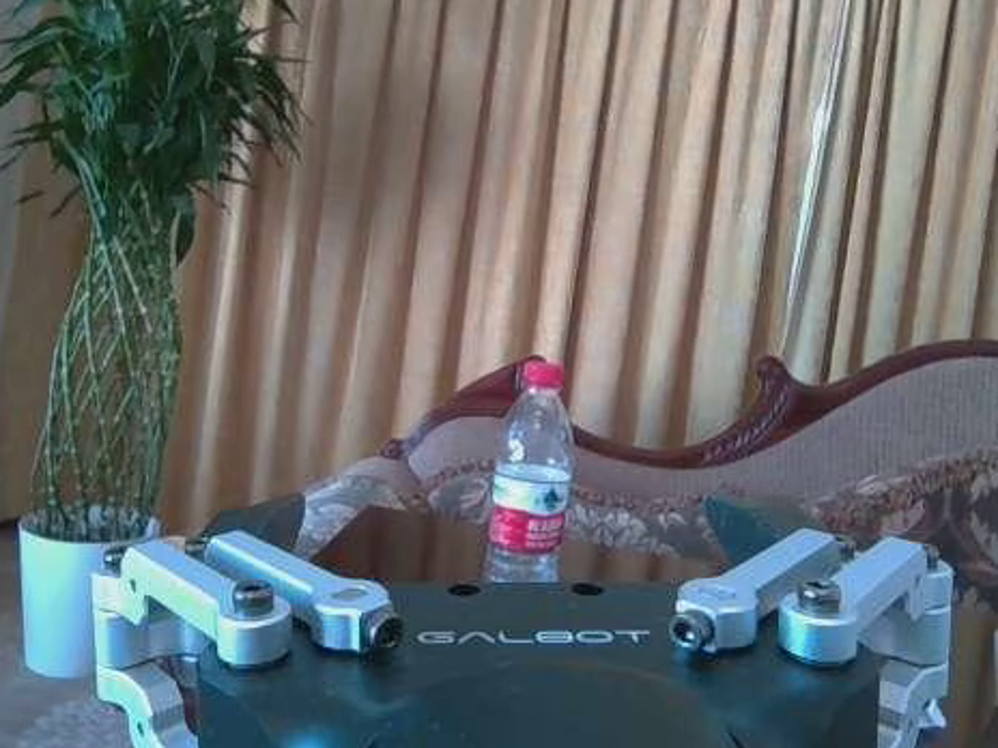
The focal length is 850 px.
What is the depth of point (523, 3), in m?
2.615
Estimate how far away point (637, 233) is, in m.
2.576
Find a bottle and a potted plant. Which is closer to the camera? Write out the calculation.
Bottle: pixel (534, 469), depth ≈ 66.7 cm
Potted plant: pixel (143, 65), depth ≈ 195.1 cm
Depths: 66.7 < 195.1
Closer: bottle
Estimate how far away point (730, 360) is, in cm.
252.8
